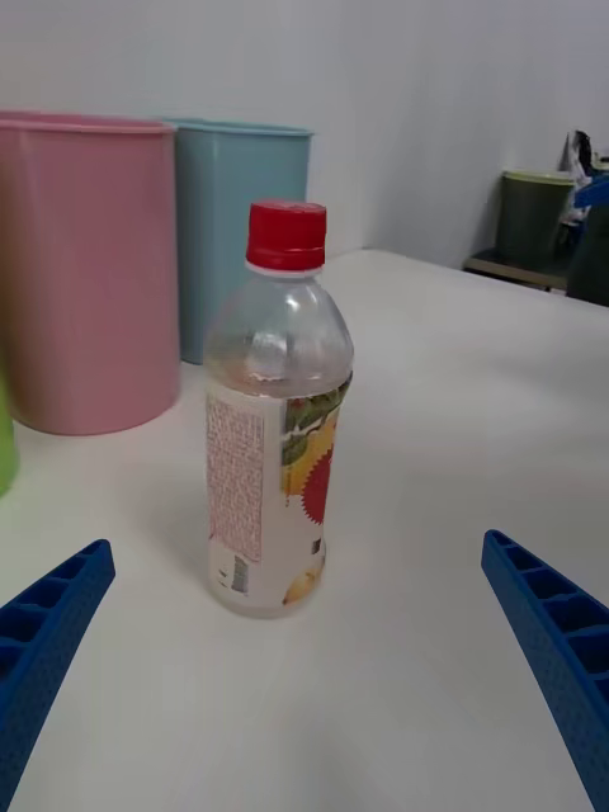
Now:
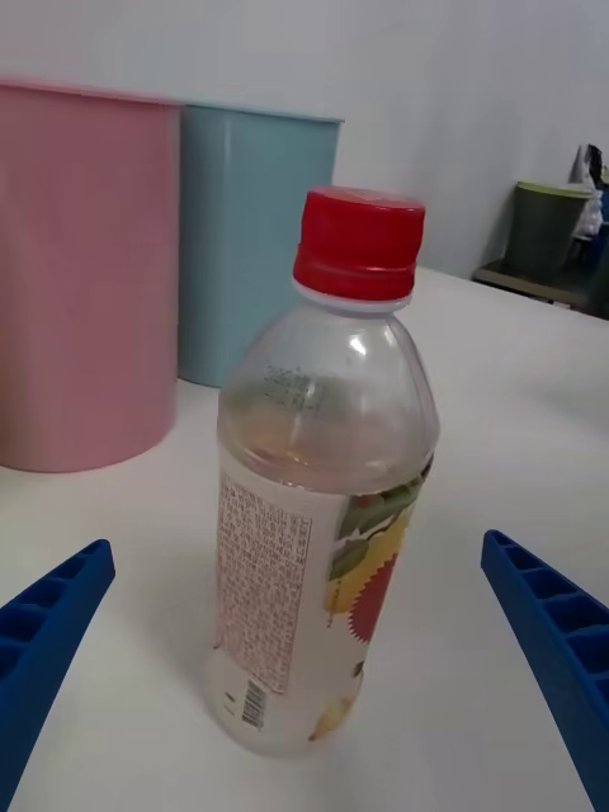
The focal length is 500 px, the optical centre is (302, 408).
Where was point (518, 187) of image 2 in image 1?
[504, 177]
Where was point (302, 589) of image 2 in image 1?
[263, 470]
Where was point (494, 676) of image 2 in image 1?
[430, 569]
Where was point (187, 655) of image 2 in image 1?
[192, 557]
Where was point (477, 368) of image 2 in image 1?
[448, 344]
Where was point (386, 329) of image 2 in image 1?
[308, 290]
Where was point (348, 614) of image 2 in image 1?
[300, 497]
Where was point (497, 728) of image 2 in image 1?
[428, 600]
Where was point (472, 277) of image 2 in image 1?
[463, 266]
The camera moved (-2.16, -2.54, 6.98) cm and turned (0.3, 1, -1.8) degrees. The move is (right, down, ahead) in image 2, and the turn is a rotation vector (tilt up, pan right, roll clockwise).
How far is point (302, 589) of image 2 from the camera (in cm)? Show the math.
In image 1: (263, 470)
Lens distortion: small
With the camera's turn undone = (263, 470) rotated by (-0.3, -1, 1.8) degrees = (252, 471)
Parallax in y = 471 - 589 = -118 px
Pixels from centre = 471 - 408 = 63 px
Depth = (focal length · move down - pixels from centre · move ahead) / parallax = (500 · (-2.54) - 63 · 6.98) / (-118) = (-1270 - 439.74) / (-118) = -1709.74 / (-118) = 14.5 cm
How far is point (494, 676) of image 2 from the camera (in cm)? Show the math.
In image 1: (430, 569)
Lens distortion: small
With the camera's turn undone = (430, 569) rotated by (-0.3, -1, 1.8) degrees = (416, 575)
Parallax in y = 575 - 676 = -101 px
Pixels from centre = 575 - 408 = 167 px
Depth = (focal length · move down - pixels from centre · move ahead) / parallax = (500 · (-2.54) - 167 · 6.98) / (-101) = (-1270 - 1165.66) / (-101) = -2435.66 / (-101) = 24.1 cm
